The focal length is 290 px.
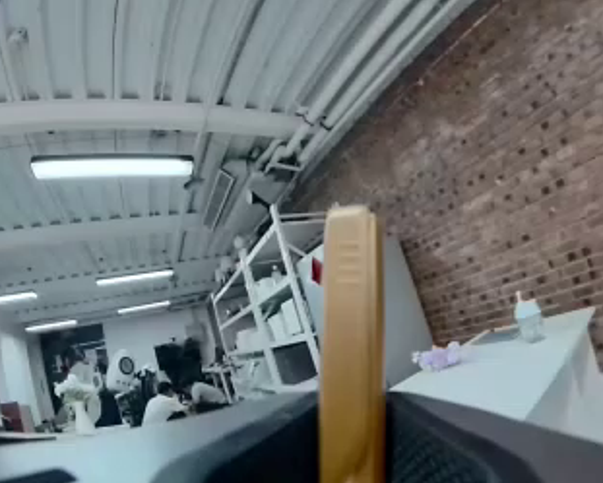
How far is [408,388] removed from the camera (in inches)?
37.91

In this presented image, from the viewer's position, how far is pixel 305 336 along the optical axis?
2.062 meters

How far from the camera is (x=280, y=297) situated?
2.705 meters

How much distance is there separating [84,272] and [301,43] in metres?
4.911

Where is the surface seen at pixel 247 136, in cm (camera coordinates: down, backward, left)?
(-102.6, -284.1, 55.0)

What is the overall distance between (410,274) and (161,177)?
8.860 ft

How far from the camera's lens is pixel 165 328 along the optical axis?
5152 mm

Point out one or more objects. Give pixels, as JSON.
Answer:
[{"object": "calculator", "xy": [351, 309]}]

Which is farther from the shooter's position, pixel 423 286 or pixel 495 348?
pixel 423 286

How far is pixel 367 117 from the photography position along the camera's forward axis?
2249 millimetres

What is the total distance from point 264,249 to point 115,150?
64.53 inches

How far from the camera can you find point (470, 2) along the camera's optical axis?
1341mm

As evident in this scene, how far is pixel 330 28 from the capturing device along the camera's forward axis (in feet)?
6.091

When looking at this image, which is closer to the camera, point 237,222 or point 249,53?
point 249,53

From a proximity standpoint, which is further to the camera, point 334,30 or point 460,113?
point 334,30

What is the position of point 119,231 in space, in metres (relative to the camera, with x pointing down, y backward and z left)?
(-0.128, -3.547, 2.316)

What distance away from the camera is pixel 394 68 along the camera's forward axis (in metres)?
1.752

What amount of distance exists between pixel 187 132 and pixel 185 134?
0.027 meters
